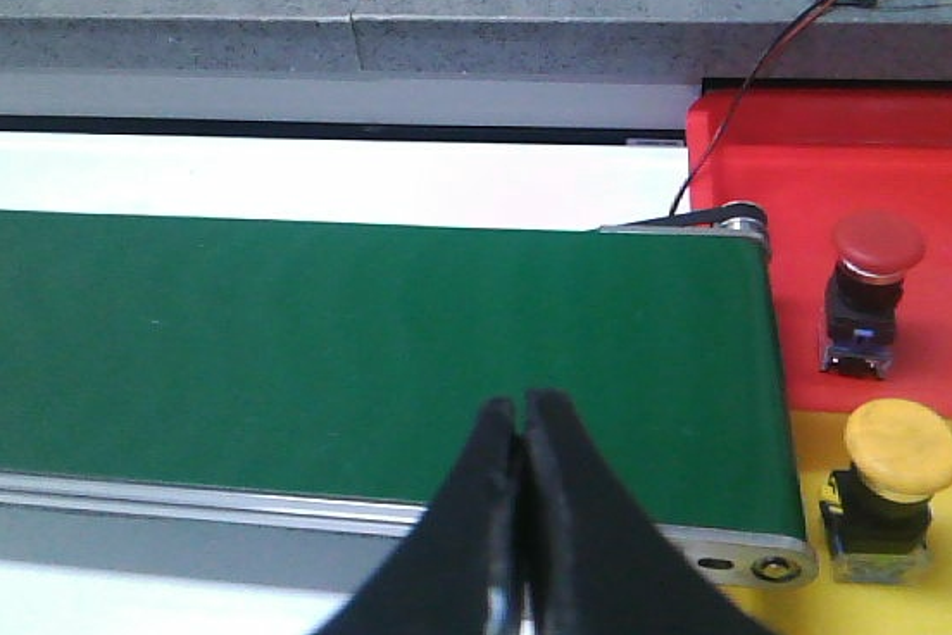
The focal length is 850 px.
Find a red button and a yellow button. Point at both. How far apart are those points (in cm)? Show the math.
Red button: pixel (878, 242), depth ≈ 37.4 cm
Yellow button: pixel (902, 447), depth ≈ 29.5 cm
Gap in the image plane ≈ 7.4 cm
Depth gap = 37.4 - 29.5 = 7.9 cm
Total distance = √(gap in the image plane² + depth gap²) = √(7.4² + 7.9²) = 10.8 cm
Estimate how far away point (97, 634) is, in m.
0.34
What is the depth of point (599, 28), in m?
0.51
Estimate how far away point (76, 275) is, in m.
0.40
